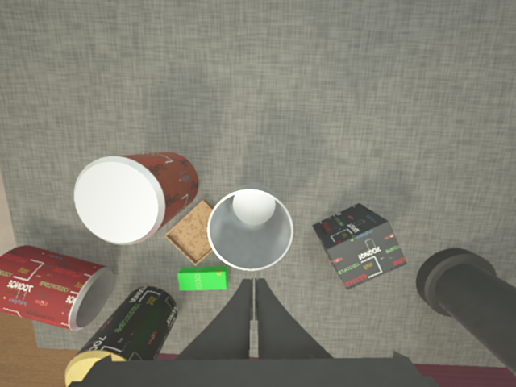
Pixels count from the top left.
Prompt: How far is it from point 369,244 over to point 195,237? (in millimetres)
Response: 207 millimetres

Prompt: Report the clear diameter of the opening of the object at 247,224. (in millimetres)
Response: 71 millimetres

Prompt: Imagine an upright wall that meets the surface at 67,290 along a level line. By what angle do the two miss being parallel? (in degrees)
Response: 47 degrees

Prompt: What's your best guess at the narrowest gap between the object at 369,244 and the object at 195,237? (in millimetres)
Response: 100 millimetres

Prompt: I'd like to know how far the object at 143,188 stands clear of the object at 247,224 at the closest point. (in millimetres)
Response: 35 millimetres

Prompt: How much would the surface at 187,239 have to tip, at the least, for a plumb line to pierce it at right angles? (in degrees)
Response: 0 degrees

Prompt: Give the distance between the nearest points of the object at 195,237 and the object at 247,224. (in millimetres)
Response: 14 millimetres

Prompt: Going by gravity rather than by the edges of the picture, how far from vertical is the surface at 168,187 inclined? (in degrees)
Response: 0 degrees

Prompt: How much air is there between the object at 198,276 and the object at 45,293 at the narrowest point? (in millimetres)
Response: 86 millimetres

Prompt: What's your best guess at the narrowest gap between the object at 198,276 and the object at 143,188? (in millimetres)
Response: 81 millimetres

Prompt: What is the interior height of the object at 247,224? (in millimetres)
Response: 90 millimetres

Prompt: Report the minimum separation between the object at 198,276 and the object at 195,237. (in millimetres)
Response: 7 millimetres

